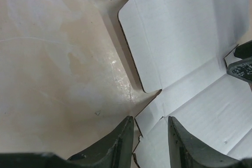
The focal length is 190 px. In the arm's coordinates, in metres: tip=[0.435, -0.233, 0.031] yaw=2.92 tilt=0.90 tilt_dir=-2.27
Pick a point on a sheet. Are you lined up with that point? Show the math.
Sheet: pixel (181, 49)
Where the gripper would land, going straight down: (141, 117)
Gap right in the image ≈ 0.040 m
Gap up in the image ≈ 0.060 m
Image right, in the arm's axes = (cos(yaw), sin(yaw)) = (cos(2.92), sin(2.92)) = (-0.976, 0.220)
Image up, in the arm's axes = (-sin(yaw), cos(yaw)) = (-0.220, -0.976)
Move = gap right × image right + gap up × image up = 0.040 × (-0.976, 0.220) + 0.060 × (-0.220, -0.976) = (-0.052, -0.050) m
Target = tip + move = (0.435, -0.233) + (-0.052, -0.050) = (0.383, -0.283) m
Distance to move = √((-0.052)² + (-0.050)²) = 0.072 m
Lined up (within 0.02 m)? 0.072 ≥ 0.02, so no
